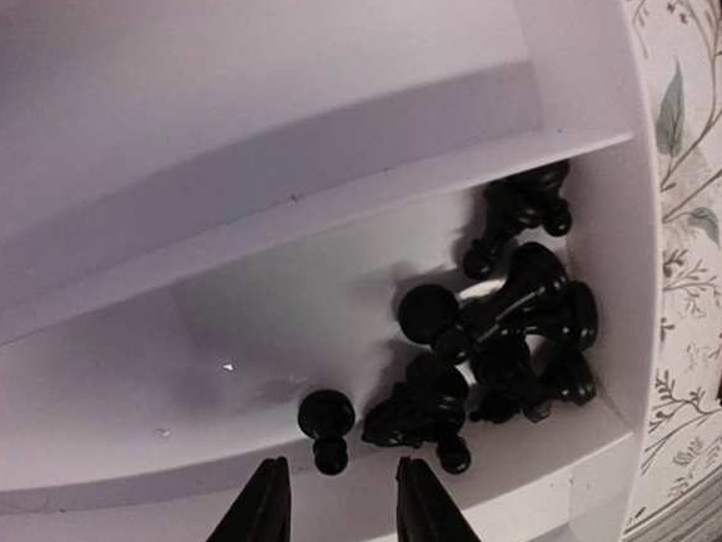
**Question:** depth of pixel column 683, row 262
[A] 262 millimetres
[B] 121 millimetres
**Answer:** [B]

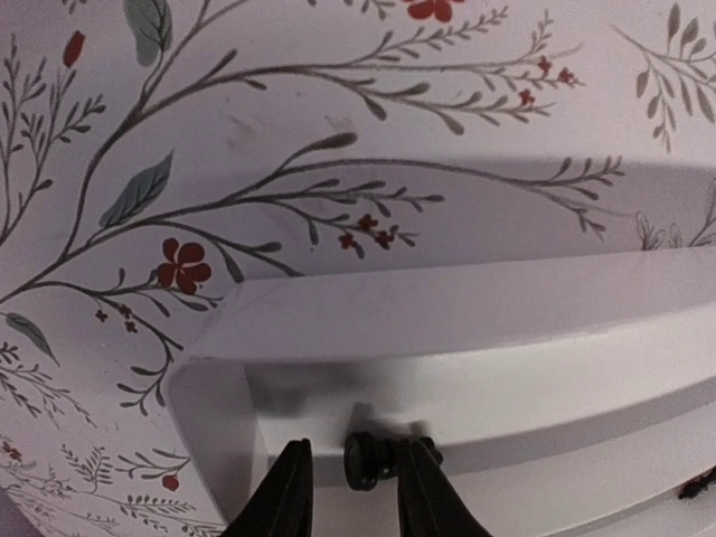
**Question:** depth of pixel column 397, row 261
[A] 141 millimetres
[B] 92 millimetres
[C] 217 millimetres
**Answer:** [B]

